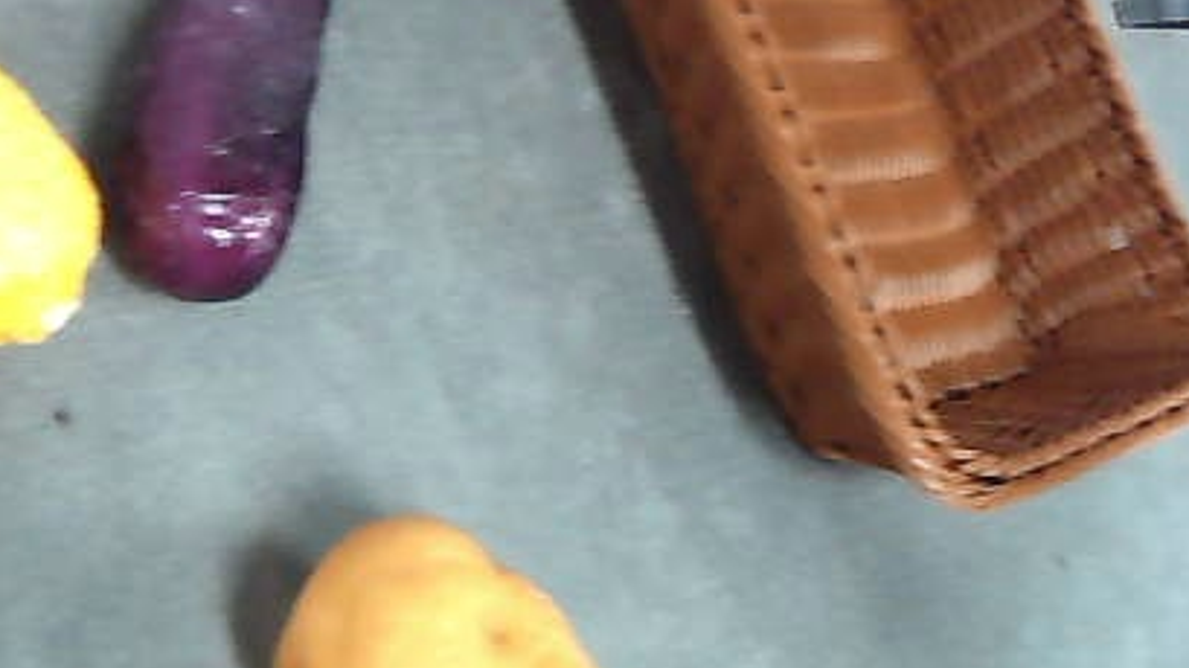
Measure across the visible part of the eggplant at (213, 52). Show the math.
True size ≈ 3.7 cm
Edges: (150, 39), (318, 74)
Size in pixels = √((318 − 150)² + (74 − 39)²) = 172 px
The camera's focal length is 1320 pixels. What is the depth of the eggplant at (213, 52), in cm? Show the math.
Depth = focal length × true size ÷ size in pixels = 1320 × 3.7 ÷ 172 = 28.4 cm
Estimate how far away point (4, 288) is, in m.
0.247
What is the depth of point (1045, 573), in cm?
46.1
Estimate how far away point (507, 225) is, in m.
0.363
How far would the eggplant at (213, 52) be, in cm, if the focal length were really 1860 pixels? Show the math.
Depth = focal length × true size ÷ size in pixels = 1860 × 3.7 ÷ 172 = 40.0 cm
